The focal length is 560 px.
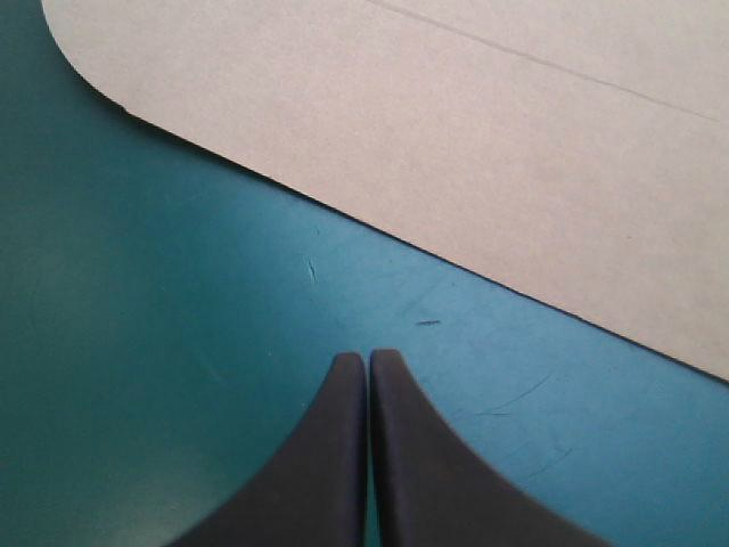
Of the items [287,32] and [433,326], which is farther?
[287,32]

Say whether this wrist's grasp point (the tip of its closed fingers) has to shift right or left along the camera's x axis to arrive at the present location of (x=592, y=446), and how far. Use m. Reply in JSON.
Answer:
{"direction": "right", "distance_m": 0.081}

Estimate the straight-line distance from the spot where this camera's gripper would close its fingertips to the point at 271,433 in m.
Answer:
0.105

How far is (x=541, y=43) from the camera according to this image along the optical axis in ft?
0.845

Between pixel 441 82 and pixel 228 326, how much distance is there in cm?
14.3

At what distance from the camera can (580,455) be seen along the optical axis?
0.659ft

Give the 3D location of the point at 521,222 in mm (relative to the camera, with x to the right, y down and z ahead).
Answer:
(66, -9, 230)

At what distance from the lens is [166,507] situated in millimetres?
206

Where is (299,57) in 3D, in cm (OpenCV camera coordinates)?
(-2.9, -8.9, 26.8)

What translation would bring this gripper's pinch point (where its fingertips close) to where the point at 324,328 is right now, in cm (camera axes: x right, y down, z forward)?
(-1.6, 0.2, 10.3)

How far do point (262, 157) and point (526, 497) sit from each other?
8.09 inches

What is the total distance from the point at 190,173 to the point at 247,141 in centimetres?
2.9

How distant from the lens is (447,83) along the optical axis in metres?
0.256

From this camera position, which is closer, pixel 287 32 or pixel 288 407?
pixel 288 407

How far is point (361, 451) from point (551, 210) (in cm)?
16.6

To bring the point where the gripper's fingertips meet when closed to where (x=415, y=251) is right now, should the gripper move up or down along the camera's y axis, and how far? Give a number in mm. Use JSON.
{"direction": "up", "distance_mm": 29}

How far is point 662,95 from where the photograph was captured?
0.802ft

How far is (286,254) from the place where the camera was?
0.235 meters

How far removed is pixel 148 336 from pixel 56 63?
15.0cm

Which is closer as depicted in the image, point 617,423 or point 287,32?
point 617,423

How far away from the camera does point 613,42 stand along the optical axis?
0.255 meters

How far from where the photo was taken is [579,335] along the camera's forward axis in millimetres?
214

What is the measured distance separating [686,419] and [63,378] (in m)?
0.234

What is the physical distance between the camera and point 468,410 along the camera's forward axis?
20.9 cm

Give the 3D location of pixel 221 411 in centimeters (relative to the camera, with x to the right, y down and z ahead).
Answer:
(-5.3, 6.4, 21.6)
